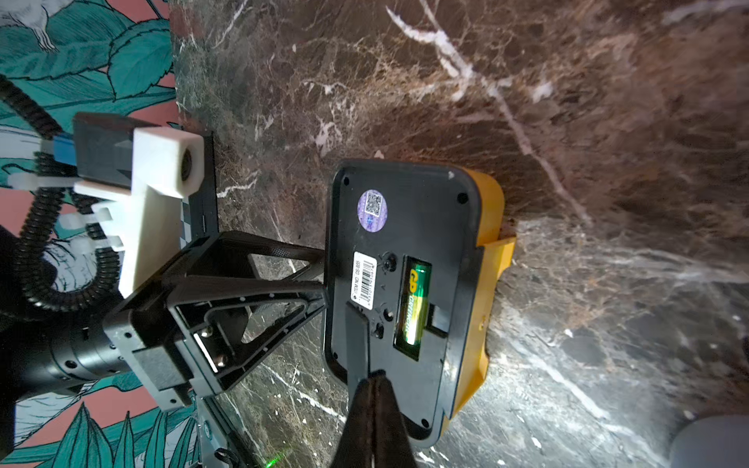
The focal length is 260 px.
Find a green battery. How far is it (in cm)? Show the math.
Pixel: (414, 299)
Edges: (407, 354), (420, 261)
Size in pixels = sqrt((420 - 407)**2 + (354 - 261)**2) = 94 px
Real size ~ 5.3 cm
Distance = focal length * real size / size in pixels = 260 * 5.3 / 94 = 14.7 cm
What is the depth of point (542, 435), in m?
0.14
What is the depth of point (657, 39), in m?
0.10
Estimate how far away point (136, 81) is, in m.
0.45
